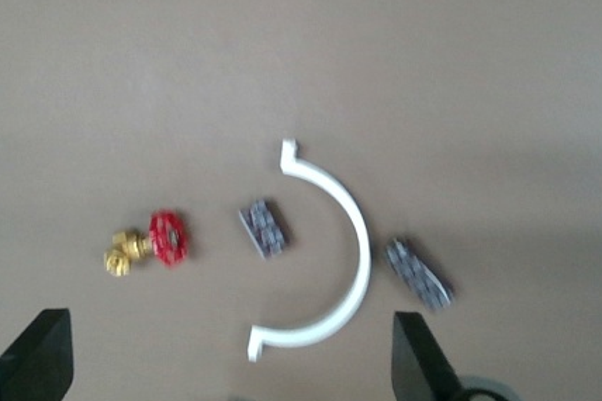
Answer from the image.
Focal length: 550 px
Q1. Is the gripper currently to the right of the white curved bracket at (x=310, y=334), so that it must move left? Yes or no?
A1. no

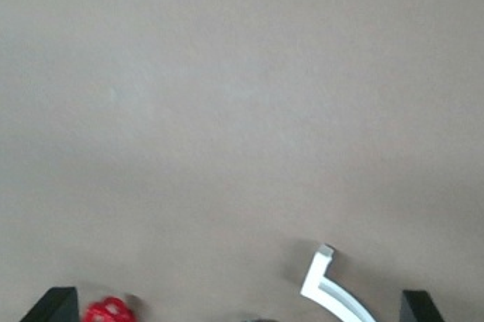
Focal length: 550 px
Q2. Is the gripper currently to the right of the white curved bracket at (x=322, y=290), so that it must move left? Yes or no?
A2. no

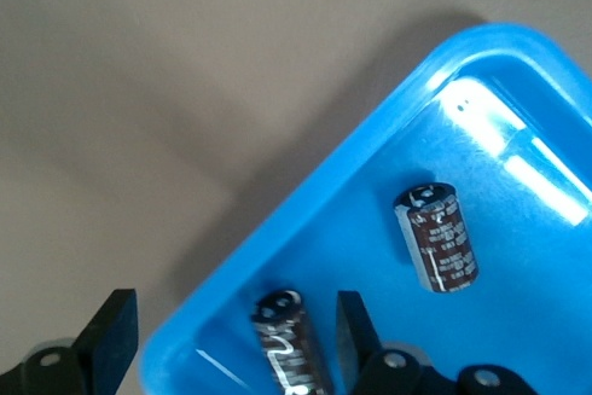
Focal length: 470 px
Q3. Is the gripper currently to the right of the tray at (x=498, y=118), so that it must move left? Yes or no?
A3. no

